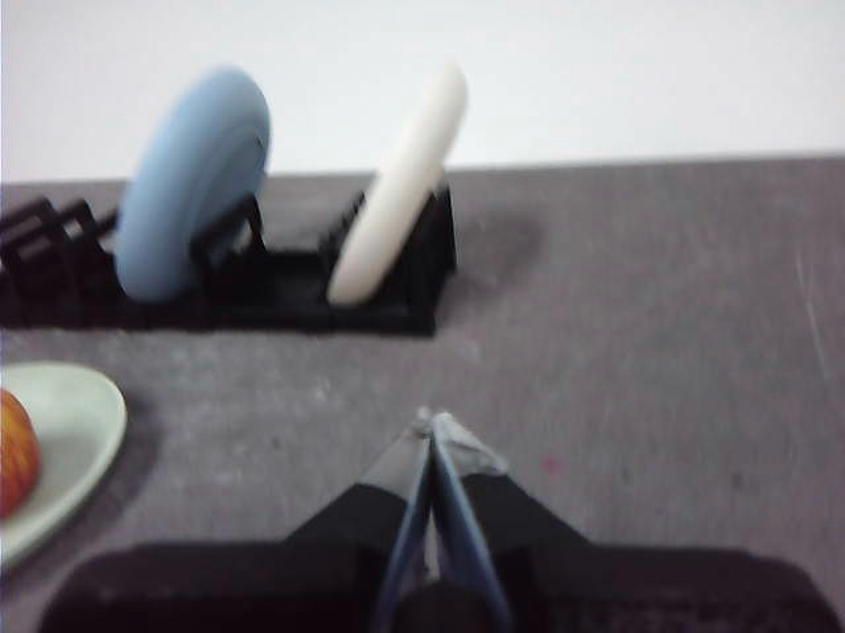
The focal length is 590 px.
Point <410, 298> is 3.0cm above the tabletop.
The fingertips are 14.7cm off the tabletop.
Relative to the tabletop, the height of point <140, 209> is 11.8cm.
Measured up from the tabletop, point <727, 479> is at 0.0cm.
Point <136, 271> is 7.0cm above the tabletop.
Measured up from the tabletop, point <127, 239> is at 9.9cm.
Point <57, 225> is 6.9cm above the tabletop.
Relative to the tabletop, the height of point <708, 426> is 0.0cm.
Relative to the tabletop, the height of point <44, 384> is 1.9cm.
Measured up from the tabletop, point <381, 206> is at 11.2cm.
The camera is 23.8cm above the tabletop.
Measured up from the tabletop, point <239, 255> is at 2.8cm.
